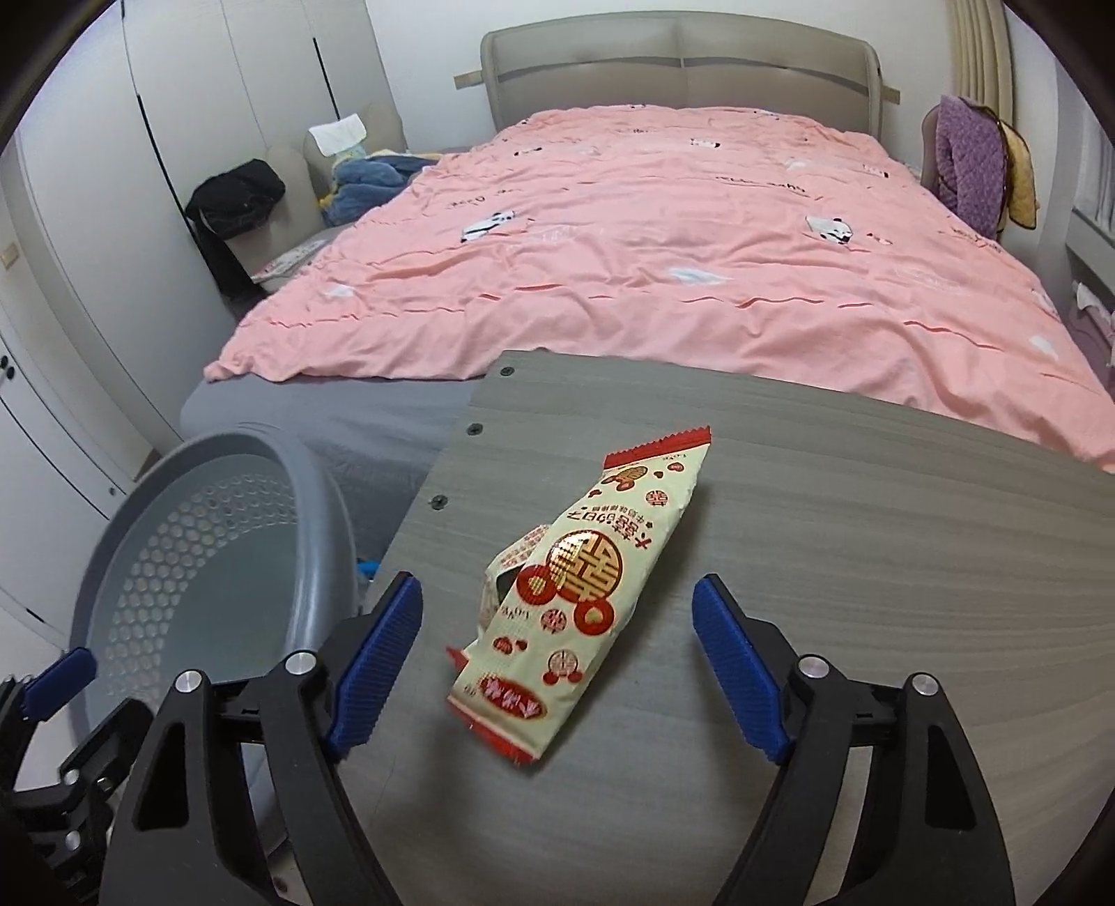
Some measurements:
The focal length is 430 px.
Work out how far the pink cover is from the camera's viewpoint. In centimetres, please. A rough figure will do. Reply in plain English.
Estimated at 51 centimeters.
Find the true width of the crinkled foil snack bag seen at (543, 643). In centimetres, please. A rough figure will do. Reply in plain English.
4 centimeters
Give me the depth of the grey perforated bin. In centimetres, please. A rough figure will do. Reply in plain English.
It's 27 centimeters away.
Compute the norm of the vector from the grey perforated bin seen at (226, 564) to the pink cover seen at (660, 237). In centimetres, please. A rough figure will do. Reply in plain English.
Around 62 centimeters, point to point.
